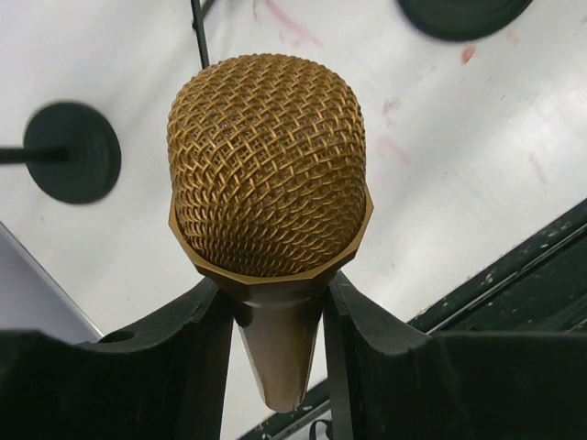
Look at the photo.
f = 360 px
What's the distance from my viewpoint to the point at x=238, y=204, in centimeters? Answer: 7.2 centimeters
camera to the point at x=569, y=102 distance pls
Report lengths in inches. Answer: 11.5 inches
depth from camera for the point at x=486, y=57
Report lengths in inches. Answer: 11.6 inches
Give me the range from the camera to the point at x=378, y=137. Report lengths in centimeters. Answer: 32.5 centimeters
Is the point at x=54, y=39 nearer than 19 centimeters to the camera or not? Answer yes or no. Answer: No
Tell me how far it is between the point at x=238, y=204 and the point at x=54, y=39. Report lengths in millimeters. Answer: 421 millimeters
